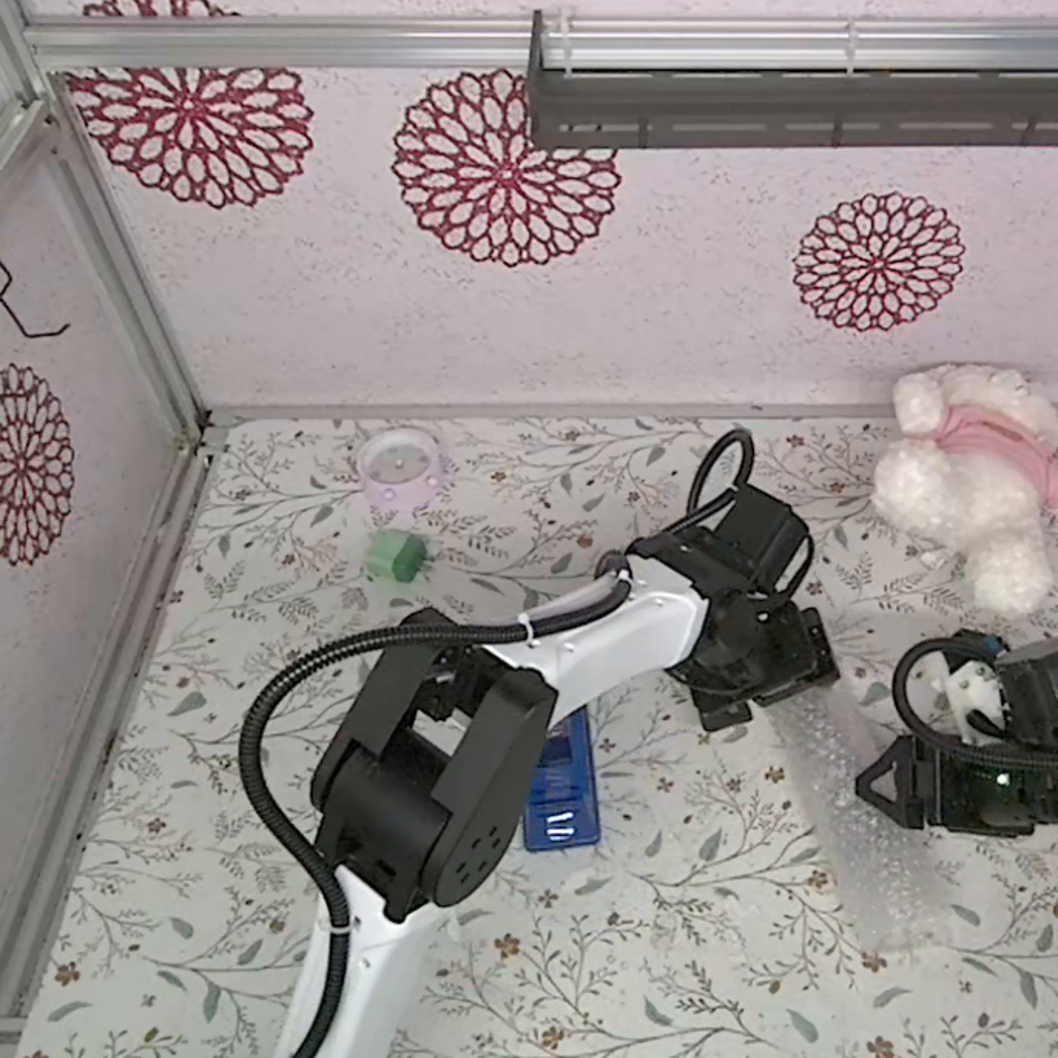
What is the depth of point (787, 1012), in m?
0.846
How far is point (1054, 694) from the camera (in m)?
0.727
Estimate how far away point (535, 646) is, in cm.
60.9
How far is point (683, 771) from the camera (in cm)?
97.1
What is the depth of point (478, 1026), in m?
0.843
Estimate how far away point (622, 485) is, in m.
1.180
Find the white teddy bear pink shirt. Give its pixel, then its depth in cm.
(977, 489), 105.4 cm
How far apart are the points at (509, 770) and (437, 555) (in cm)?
58.7
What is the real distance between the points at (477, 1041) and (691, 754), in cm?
28.3
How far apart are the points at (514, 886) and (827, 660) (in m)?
0.306
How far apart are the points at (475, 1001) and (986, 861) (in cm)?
41.2
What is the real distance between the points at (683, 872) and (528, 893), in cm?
12.4
